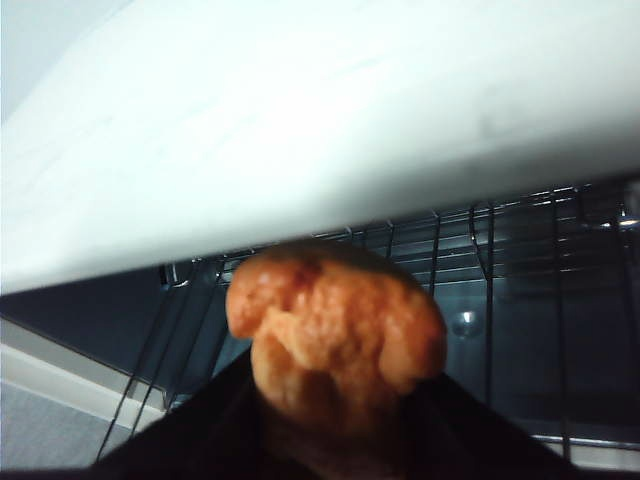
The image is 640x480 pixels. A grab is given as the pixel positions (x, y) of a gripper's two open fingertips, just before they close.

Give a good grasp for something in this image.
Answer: [[534, 369], [599, 367]]

